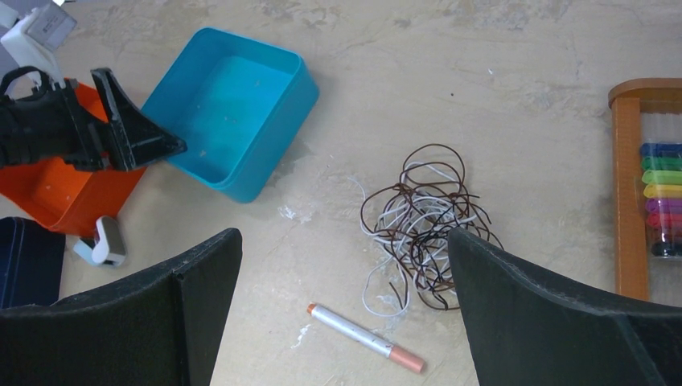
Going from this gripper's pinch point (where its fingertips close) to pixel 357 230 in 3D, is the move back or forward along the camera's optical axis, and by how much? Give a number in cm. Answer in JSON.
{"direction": "forward", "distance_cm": 22.9}

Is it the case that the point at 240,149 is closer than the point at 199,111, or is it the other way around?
the point at 240,149

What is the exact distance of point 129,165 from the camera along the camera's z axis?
0.35 meters

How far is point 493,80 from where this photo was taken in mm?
396

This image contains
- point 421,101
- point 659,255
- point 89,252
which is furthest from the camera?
point 89,252

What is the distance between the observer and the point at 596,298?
0.241ft

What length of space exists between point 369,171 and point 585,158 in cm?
21.8

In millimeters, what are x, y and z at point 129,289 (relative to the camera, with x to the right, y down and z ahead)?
(-52, 21, 82)

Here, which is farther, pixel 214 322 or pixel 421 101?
pixel 421 101

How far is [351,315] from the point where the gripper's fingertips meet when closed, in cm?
22.6

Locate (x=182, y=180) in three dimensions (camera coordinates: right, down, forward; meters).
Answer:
(-0.220, -0.024, 0.463)

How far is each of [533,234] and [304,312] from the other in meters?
0.24

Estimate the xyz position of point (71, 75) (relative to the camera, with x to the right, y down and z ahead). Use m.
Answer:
(-0.482, -0.215, 0.603)

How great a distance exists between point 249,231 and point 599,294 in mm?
377

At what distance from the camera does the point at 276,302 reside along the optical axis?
14.78 inches

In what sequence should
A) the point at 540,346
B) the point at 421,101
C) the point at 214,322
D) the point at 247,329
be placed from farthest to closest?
the point at 421,101
the point at 247,329
the point at 214,322
the point at 540,346

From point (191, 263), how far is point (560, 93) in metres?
0.41

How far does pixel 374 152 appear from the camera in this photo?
404mm

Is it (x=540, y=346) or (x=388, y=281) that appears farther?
(x=388, y=281)

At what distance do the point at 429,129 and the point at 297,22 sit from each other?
26.5cm

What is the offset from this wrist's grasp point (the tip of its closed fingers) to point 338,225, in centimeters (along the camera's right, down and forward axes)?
(-0.8, 1.4, 23.6)

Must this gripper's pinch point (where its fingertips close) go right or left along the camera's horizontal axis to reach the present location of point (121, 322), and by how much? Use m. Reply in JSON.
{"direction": "left", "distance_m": 0.045}

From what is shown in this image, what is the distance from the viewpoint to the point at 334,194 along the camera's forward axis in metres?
0.40

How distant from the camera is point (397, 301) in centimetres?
34.4

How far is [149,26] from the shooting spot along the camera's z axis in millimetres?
591

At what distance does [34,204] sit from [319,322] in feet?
1.52

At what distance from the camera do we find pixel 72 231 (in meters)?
0.44
